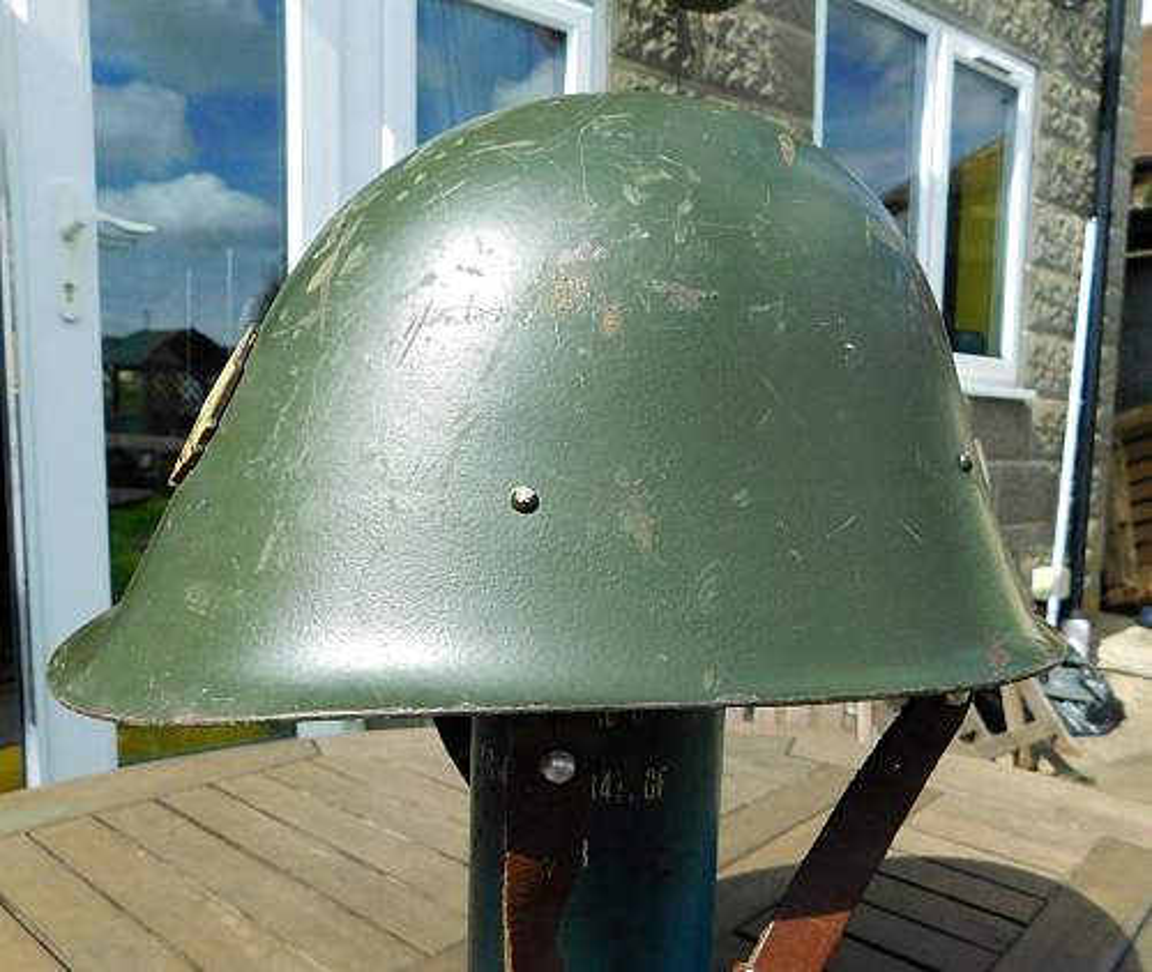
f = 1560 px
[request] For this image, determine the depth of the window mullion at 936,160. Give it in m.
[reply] 4.11 m
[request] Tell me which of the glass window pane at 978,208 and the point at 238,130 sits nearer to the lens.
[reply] the point at 238,130
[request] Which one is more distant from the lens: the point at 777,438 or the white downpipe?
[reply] the white downpipe
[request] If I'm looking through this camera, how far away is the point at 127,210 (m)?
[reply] 2.70 m
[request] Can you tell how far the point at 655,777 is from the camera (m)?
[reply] 1.79 m
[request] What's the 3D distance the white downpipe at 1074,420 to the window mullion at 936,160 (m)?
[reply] 1.03 m
